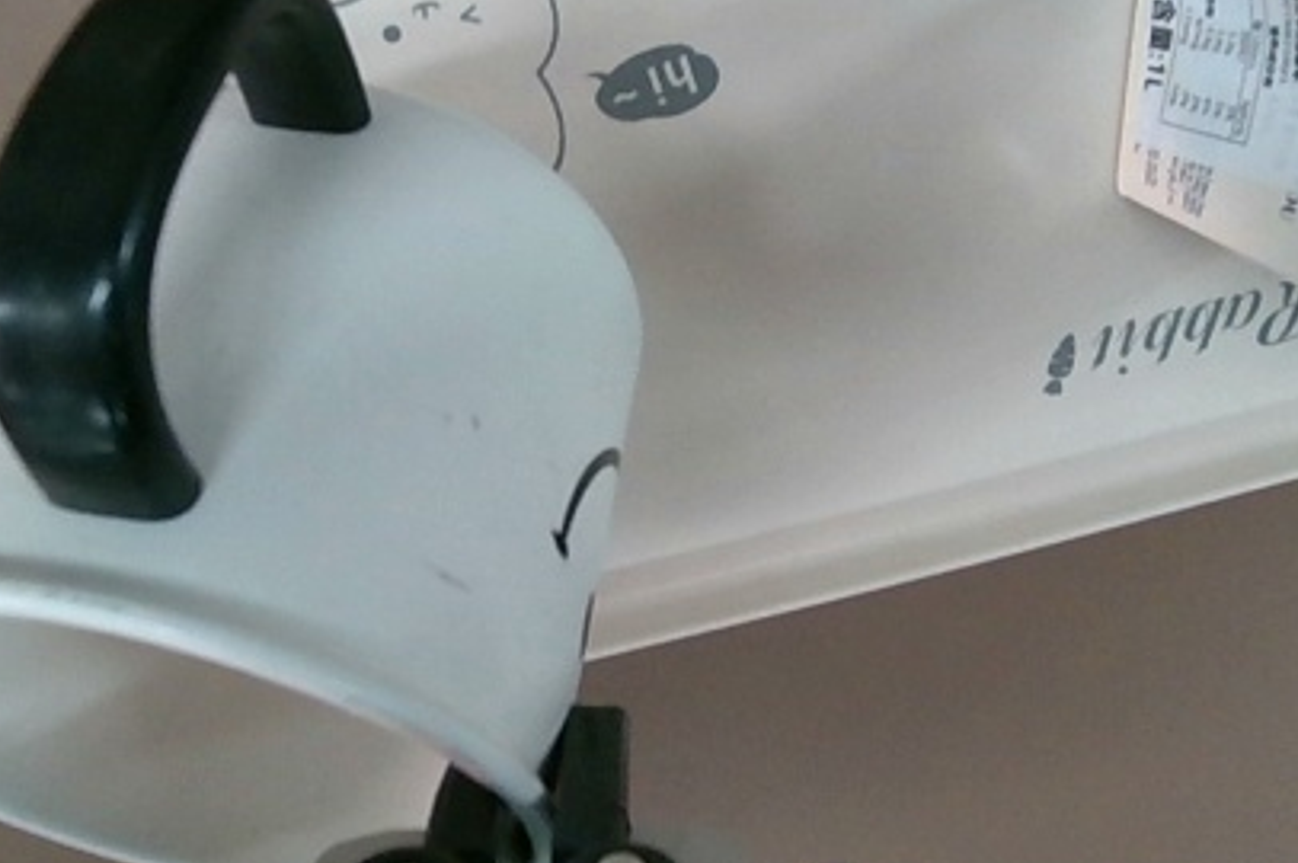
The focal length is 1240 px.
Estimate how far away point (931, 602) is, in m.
0.342
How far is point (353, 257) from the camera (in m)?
0.133
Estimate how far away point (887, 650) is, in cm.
34.6
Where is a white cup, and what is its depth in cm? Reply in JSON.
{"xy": [234, 560], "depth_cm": 11.0}
